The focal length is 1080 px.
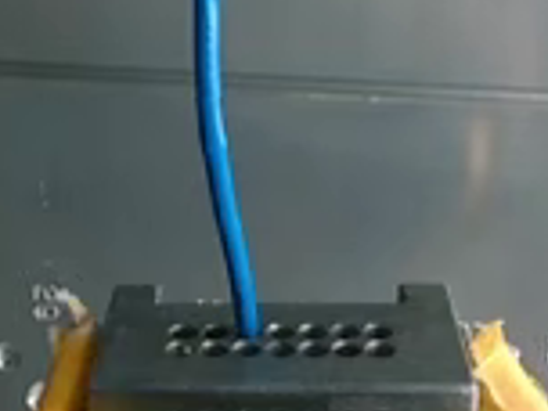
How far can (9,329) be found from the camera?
260 mm

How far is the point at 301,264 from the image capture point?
0.25 m

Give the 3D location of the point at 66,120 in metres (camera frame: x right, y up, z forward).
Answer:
(-0.047, 0.019, 0.246)

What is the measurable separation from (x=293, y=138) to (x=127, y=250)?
47mm

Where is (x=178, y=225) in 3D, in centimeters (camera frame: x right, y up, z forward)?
(-2.2, -0.5, 24.8)

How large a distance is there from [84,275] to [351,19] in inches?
3.38

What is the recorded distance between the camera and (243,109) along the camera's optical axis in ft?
0.79

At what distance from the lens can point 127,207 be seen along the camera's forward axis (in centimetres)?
24.9

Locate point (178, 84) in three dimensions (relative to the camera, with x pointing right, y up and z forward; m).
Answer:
(-0.021, 0.027, 0.241)

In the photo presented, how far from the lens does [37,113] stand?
0.810 feet

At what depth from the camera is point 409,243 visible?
24.1cm

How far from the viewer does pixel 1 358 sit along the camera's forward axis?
26.4 cm

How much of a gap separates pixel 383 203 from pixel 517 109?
0.115 feet

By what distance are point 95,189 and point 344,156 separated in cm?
5.8

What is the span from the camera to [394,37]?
231 mm

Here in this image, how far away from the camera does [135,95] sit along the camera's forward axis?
0.24m

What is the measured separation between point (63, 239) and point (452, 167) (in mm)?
91
